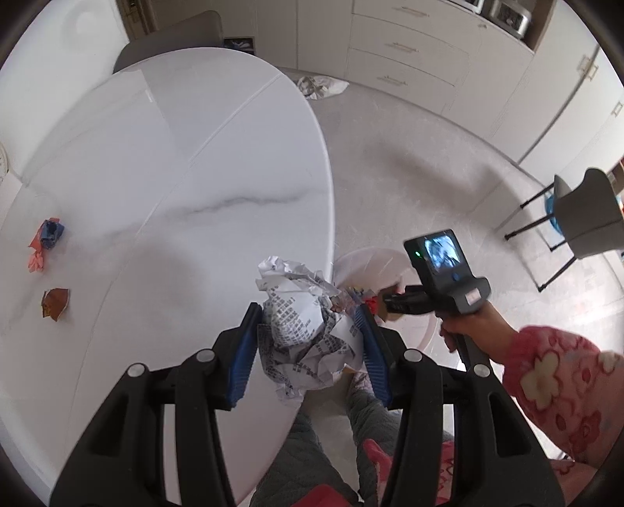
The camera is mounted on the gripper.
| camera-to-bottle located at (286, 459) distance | can't see any bottle |
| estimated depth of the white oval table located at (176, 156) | 0.272 m |
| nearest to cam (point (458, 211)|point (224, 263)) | point (224, 263) |
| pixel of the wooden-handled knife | wooden-handled knife not found |
